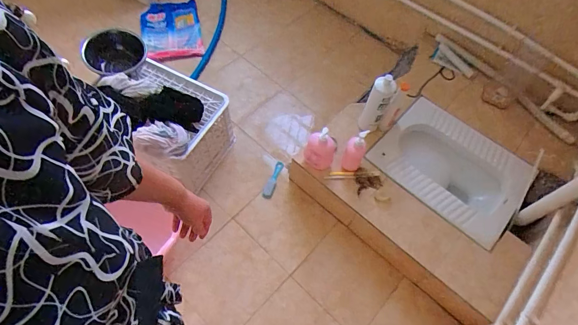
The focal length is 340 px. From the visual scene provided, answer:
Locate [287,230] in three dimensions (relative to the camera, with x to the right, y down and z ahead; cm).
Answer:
(-0.7, 26.2, 132.2)

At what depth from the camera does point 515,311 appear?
91.8cm

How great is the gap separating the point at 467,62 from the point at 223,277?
1359mm

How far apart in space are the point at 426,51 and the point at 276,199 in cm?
95.4

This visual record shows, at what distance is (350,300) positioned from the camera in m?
1.200

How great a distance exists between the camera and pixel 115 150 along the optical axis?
32.5 cm

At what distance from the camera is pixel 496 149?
51.70 inches

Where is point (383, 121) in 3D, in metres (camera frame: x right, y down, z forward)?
(0.361, -0.158, 1.308)

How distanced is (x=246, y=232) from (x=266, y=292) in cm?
23.5

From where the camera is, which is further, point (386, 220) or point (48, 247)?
point (386, 220)

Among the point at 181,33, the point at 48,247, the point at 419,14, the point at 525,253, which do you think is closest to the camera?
the point at 48,247

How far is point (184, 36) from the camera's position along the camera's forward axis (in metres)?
1.940

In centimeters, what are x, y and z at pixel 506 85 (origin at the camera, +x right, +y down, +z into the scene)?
(92.3, -32.5, 145.3)

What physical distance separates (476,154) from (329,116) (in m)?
0.600

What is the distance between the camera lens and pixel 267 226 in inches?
52.32

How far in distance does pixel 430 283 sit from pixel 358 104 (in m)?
0.703

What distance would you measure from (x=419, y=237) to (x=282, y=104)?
84.0cm

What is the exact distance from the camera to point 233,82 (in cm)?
169.6

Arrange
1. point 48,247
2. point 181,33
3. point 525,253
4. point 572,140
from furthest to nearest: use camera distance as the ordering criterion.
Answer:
point 181,33, point 572,140, point 525,253, point 48,247

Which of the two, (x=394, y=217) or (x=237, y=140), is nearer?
(x=394, y=217)

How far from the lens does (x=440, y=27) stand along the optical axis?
1.651 metres

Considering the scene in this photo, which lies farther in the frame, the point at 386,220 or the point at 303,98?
the point at 303,98

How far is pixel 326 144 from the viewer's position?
3.689 feet
